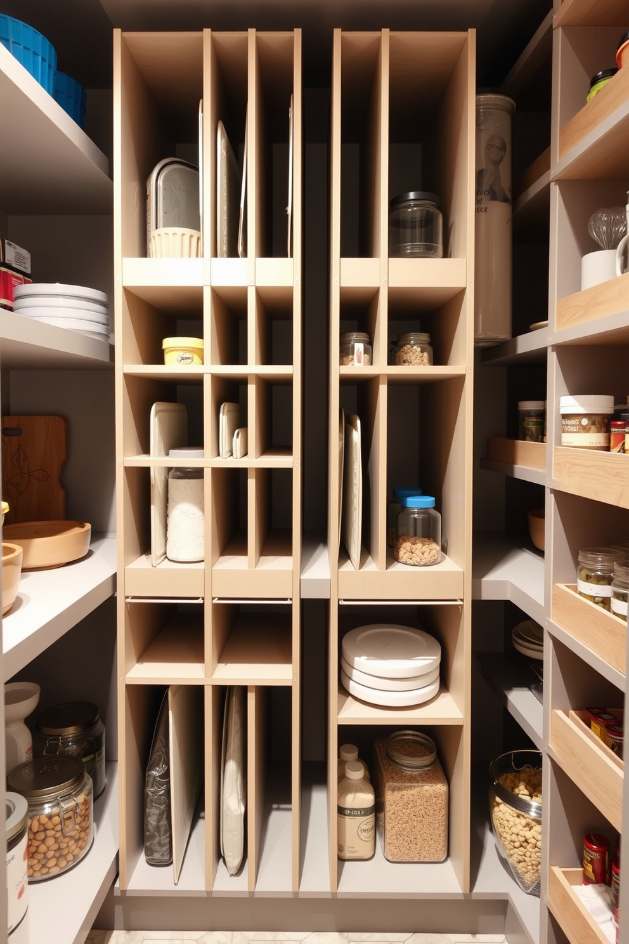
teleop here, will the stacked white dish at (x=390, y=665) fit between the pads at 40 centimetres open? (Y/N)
Y
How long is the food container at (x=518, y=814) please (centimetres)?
About 27 centimetres.
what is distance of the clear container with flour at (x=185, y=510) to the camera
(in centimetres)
Around 130 centimetres.
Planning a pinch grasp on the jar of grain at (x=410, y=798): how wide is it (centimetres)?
Close to 14 centimetres.
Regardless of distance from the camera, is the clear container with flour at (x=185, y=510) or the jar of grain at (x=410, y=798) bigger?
The jar of grain is the larger one.
